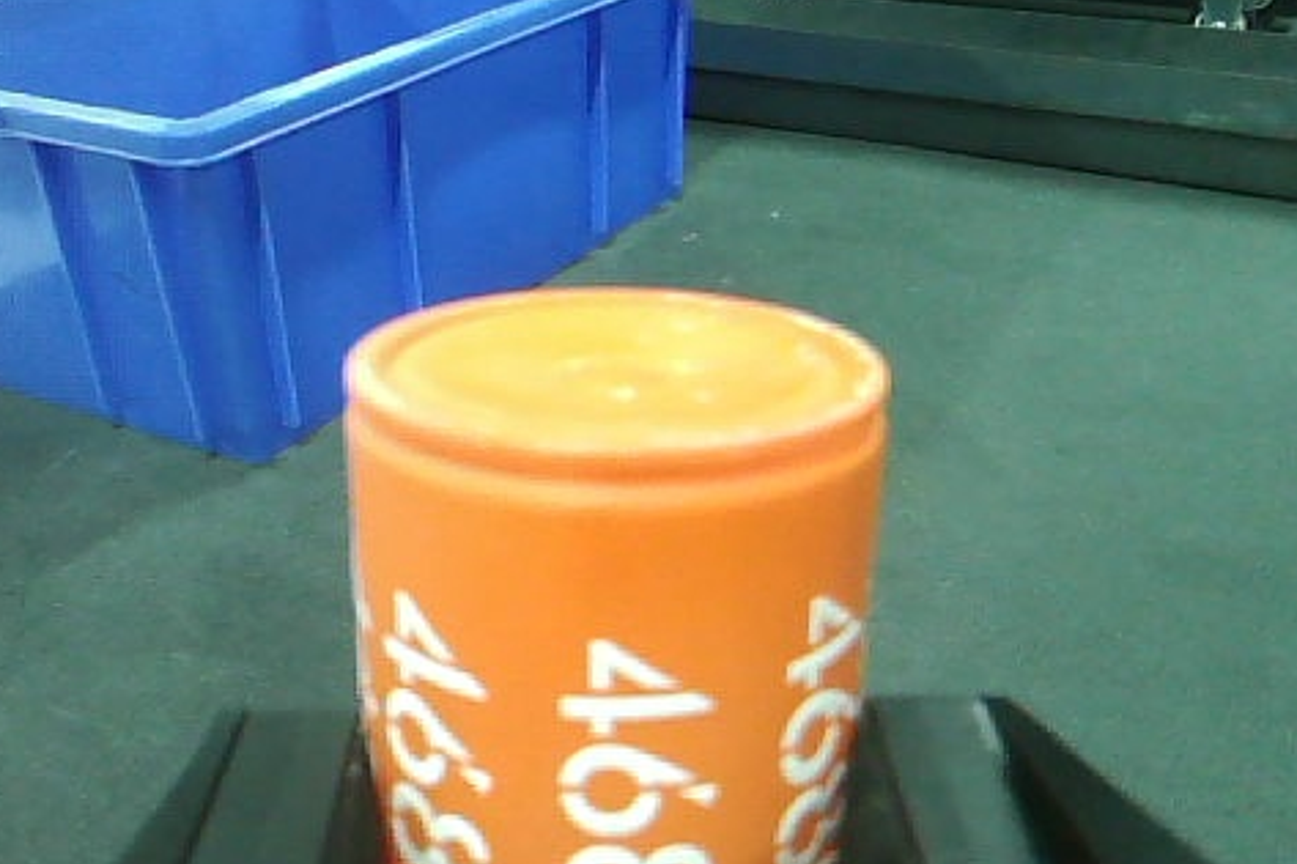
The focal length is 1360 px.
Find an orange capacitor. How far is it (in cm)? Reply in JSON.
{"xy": [618, 610], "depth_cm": 9.0}
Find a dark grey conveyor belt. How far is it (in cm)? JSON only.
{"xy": [1144, 412], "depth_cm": 66.3}
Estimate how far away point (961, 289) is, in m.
0.79
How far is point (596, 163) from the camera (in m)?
0.85
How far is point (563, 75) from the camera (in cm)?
79.3
